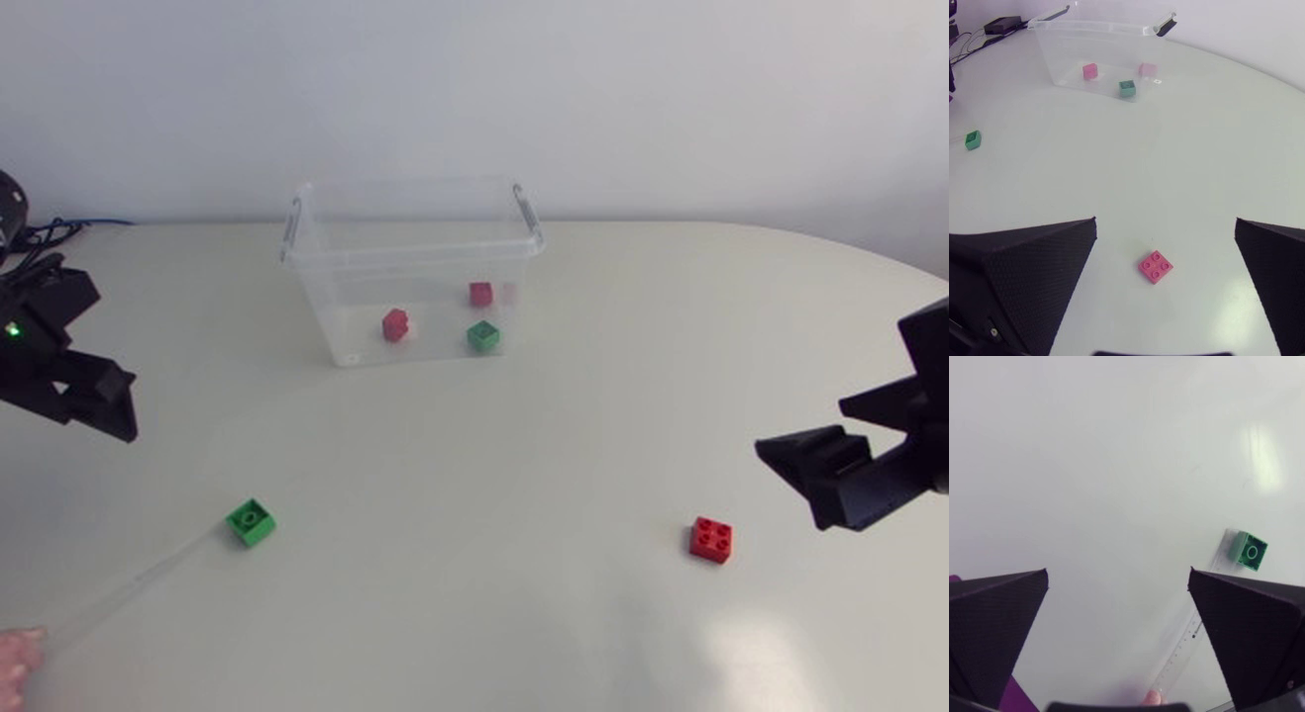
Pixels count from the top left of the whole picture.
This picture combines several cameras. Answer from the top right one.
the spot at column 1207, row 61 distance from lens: 563 mm
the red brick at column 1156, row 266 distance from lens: 261 mm
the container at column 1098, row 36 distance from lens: 339 mm
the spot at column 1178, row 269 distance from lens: 275 mm
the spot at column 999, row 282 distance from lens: 46 mm
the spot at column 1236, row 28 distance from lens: 503 mm
